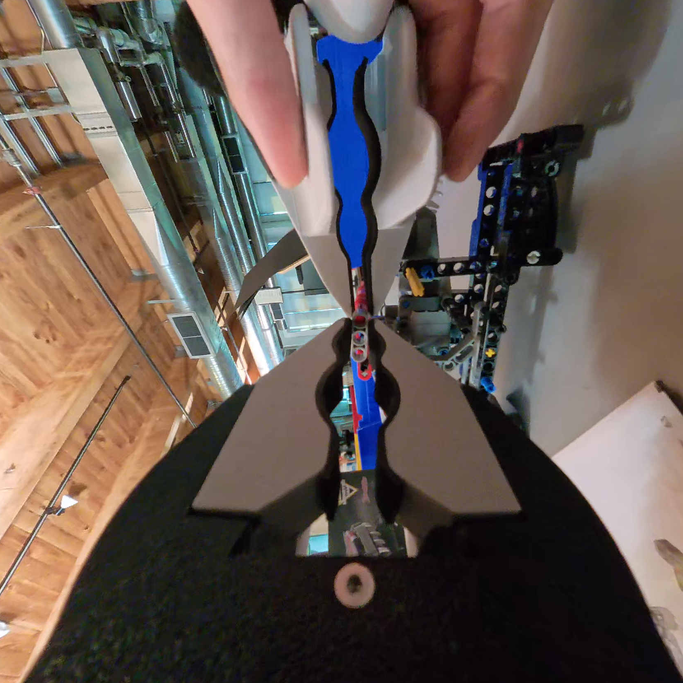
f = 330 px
Which is at a greater distance from the camera, the spot at pixel (22, 292) or the spot at pixel (420, 451)?
(a) the spot at pixel (22, 292)
(b) the spot at pixel (420, 451)
Answer: (a) the spot at pixel (22, 292)
Which is at a greater distance from the camera, the spot at pixel (559, 535) or the spot at pixel (431, 109)?
(a) the spot at pixel (559, 535)
(b) the spot at pixel (431, 109)
Answer: (b) the spot at pixel (431, 109)
Which is at a greater distance from the camera, the spot at pixel (32, 628) or the spot at pixel (35, 231)?
(a) the spot at pixel (32, 628)
(b) the spot at pixel (35, 231)
Answer: (b) the spot at pixel (35, 231)
What is the distance between the camera and the spot at pixel (469, 316)?
(a) 35.9 cm
(b) 160.7 cm
(c) 17.0 cm
(d) 76.0 cm
Answer: (c) 17.0 cm
how far is it the spot at pixel (420, 451) to the spot at pixel (469, 316)
(a) 7.3 cm
(b) 27.5 cm
(c) 17.7 cm
(d) 11.3 cm
Answer: (d) 11.3 cm
What's the straight distance from the spot at pixel (431, 109) over to the spot at pixel (35, 231)?
(a) 407.6 cm
(b) 226.7 cm
(c) 126.1 cm
Answer: (a) 407.6 cm
